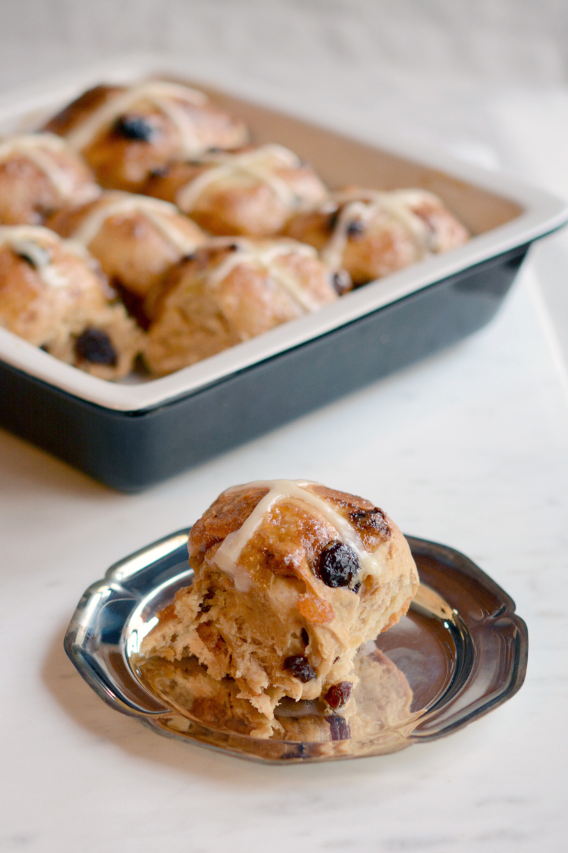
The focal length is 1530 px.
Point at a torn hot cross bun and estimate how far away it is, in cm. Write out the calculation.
Pixel: (288, 590)
Edges: (144, 654), (398, 529)
Apparent span = √((398 − 144)² + (654 − 529)²) = 283 px
True span ≈ 8.6 cm
Depth = focal length × true span ÷ apparent span = 1530 × 8.6 ÷ 283 = 46.5 cm
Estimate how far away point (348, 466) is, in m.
0.609
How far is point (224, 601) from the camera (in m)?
0.474
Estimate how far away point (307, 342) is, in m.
0.580
